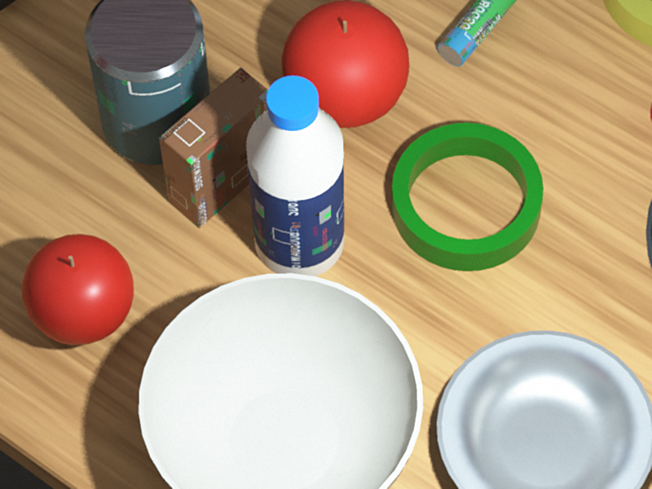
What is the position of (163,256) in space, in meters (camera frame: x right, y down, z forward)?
(-0.105, 0.008, 1.466)

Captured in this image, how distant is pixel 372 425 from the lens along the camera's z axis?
139.2cm

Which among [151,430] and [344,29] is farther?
[344,29]

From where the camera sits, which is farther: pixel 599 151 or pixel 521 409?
pixel 599 151

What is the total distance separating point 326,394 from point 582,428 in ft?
0.523

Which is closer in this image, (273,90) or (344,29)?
(273,90)

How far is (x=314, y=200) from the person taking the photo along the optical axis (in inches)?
53.94

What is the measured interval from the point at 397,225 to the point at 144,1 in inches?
8.53

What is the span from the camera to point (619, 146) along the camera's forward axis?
59.06 inches

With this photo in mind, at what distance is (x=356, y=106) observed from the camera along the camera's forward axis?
1.459 meters

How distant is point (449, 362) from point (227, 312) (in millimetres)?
145

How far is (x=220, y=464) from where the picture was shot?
139.0cm

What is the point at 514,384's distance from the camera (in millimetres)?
1411

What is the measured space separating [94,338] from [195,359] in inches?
2.54

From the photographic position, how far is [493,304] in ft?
4.744

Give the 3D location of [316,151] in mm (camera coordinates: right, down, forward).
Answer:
(-6, -55, 1342)

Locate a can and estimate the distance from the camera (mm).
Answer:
(145, 70), 1403 mm

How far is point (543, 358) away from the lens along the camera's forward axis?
1410 mm
